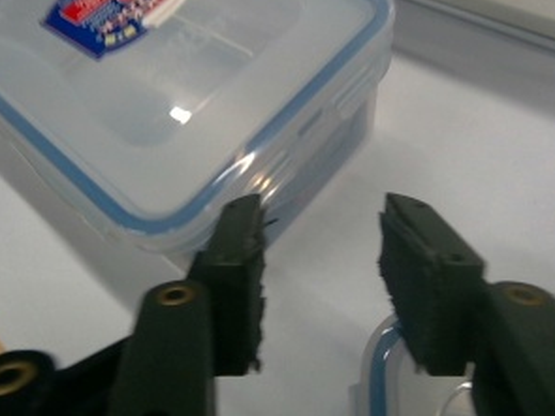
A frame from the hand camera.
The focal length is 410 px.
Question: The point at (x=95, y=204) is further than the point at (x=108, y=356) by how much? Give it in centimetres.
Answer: 5.6

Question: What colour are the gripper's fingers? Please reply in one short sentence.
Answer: The gripper's fingers are black.

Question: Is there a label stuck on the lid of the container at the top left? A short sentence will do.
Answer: Yes, there is a label on its lid.

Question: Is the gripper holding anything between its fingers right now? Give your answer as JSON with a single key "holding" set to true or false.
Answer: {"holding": false}

